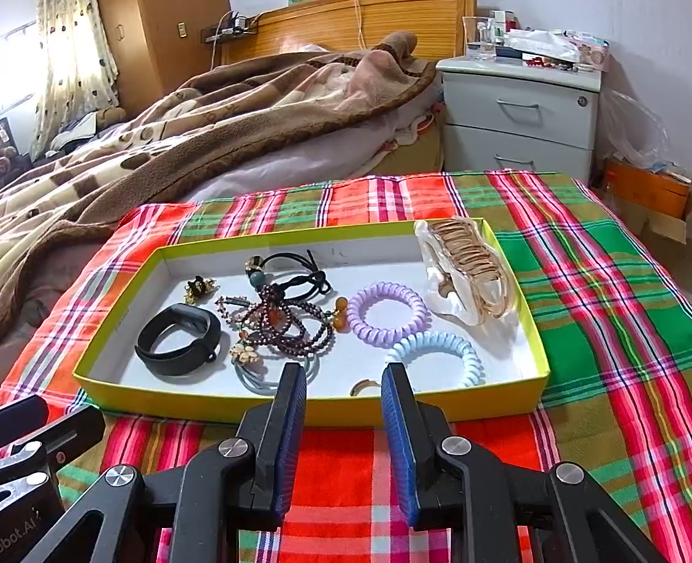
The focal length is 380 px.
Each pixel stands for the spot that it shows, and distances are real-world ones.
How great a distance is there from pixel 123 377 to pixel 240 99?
1.00 meters

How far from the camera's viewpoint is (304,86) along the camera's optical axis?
1.03 metres

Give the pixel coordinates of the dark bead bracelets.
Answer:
[282,326]

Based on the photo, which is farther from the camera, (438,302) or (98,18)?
(98,18)

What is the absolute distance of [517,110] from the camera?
747mm

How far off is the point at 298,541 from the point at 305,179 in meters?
0.59

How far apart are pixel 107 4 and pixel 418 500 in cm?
272.9

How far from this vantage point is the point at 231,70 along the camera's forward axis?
1.26m

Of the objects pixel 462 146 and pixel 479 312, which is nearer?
pixel 479 312

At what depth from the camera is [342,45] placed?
52.48 inches

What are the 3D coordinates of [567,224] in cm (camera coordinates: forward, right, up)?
(30.5, 20.6, 5.3)

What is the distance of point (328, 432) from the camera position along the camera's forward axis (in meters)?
0.19

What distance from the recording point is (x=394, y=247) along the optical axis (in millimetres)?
290

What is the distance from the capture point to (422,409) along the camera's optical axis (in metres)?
0.09

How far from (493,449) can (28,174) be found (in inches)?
69.32

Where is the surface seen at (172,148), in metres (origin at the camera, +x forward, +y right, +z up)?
(0.574, -0.298, 0.229)

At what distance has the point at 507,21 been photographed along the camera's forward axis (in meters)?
0.94

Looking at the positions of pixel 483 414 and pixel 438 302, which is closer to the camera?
pixel 483 414
